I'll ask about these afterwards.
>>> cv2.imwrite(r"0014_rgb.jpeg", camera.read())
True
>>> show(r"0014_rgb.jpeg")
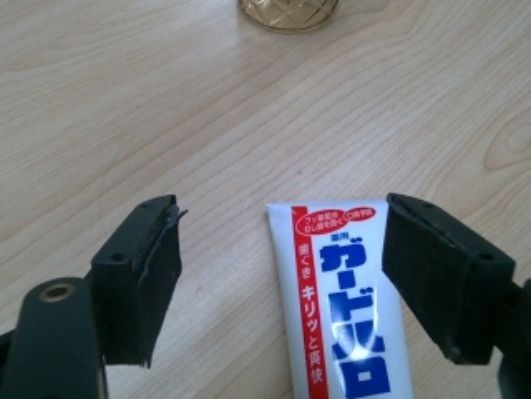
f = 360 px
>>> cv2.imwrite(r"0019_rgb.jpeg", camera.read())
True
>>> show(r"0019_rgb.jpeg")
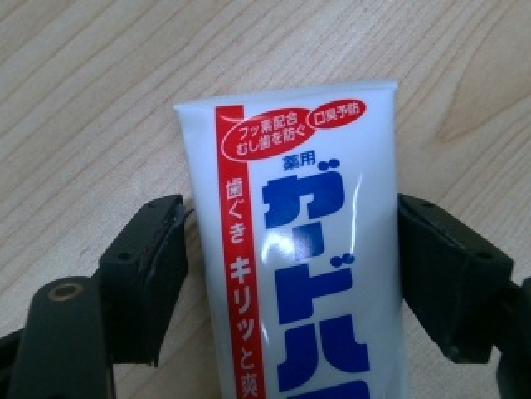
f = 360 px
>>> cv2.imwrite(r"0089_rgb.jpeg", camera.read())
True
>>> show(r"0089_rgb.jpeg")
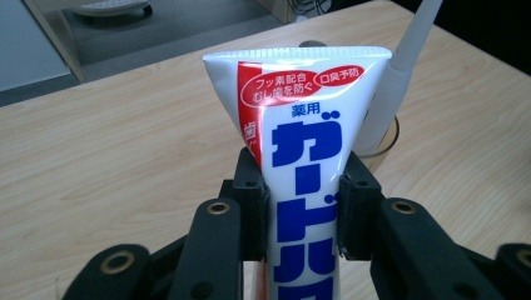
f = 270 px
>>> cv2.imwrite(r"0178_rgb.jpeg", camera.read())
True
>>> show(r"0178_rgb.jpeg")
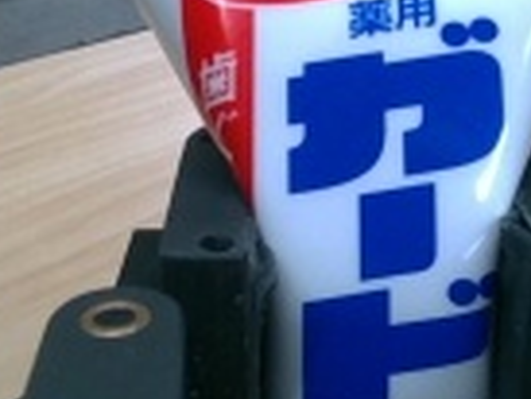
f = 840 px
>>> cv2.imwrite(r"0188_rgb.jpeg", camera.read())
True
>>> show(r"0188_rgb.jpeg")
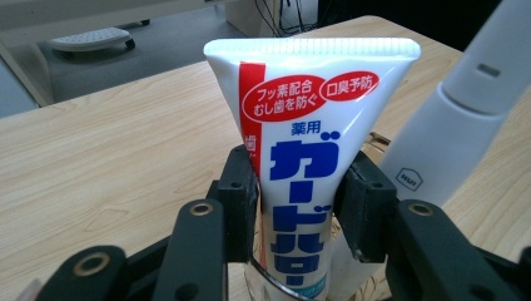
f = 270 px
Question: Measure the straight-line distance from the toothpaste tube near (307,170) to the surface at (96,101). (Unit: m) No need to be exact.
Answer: 0.31m.

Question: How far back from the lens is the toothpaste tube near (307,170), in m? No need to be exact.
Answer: 0.08m.

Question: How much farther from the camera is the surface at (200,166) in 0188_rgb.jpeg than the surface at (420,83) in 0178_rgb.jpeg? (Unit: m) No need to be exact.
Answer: 0.17m.

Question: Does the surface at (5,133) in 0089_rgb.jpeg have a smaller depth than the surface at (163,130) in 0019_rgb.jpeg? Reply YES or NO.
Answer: NO.

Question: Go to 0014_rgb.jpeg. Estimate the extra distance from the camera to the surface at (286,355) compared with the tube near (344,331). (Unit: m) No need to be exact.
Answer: 0.02m.

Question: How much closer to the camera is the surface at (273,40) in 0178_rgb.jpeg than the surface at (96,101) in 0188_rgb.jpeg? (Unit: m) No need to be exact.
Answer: 0.23m.

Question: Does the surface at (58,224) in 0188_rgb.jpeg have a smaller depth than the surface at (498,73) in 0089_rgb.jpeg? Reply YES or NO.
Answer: YES.

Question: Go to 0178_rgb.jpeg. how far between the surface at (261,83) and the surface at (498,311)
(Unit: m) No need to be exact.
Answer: 0.03m.

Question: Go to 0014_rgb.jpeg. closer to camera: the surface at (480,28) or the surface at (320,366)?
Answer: The surface at (320,366).

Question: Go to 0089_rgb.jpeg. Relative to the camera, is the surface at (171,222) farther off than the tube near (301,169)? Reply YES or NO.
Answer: YES.

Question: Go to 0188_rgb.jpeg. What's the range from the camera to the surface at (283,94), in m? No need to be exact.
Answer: 0.07m.

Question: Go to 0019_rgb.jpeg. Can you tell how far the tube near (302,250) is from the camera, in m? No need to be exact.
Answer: 0.08m.

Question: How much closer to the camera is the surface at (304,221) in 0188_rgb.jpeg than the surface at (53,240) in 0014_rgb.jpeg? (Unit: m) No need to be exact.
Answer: 0.09m.

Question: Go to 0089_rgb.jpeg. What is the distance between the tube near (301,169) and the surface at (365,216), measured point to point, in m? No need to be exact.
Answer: 0.02m.

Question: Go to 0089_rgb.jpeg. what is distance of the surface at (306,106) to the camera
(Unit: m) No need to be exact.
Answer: 0.08m.

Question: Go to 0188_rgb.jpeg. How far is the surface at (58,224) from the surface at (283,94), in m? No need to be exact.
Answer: 0.22m.

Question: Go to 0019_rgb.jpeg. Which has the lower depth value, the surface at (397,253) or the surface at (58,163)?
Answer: The surface at (397,253).

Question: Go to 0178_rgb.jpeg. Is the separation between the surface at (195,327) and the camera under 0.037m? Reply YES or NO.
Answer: NO.

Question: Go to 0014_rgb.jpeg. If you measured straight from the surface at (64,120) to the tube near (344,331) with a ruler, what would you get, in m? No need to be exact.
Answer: 0.19m.

